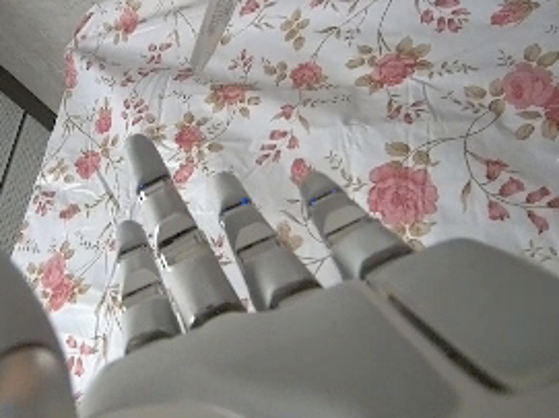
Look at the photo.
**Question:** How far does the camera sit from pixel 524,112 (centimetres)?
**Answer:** 66.7

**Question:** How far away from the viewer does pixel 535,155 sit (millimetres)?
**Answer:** 640

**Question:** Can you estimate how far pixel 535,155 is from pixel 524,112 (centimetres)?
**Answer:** 5.8

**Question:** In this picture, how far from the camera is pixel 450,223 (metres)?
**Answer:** 0.626

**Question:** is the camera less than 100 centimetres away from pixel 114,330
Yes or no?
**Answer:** yes

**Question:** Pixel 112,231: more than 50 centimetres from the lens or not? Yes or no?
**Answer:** yes

